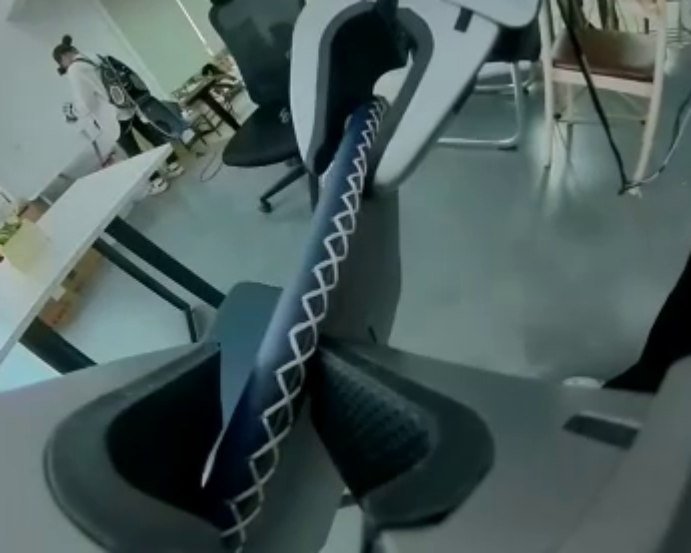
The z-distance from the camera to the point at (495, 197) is 1178 mm.
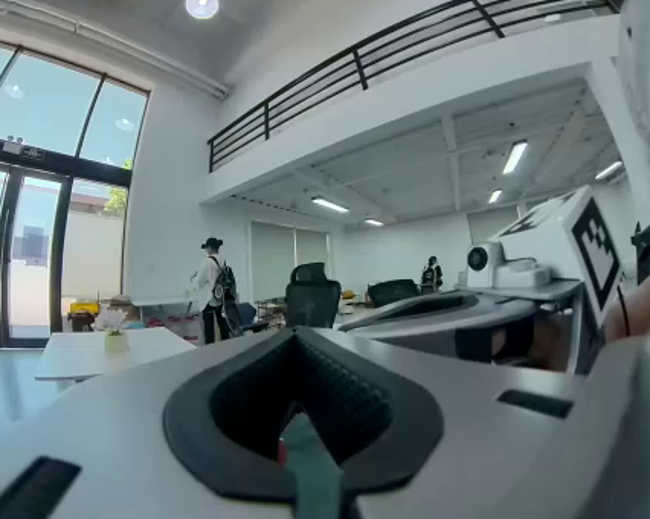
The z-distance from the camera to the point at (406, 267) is 6523 mm.
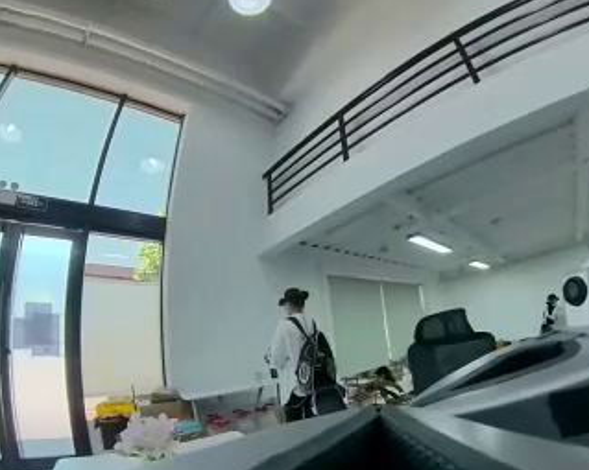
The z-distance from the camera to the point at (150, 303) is 3357 mm.
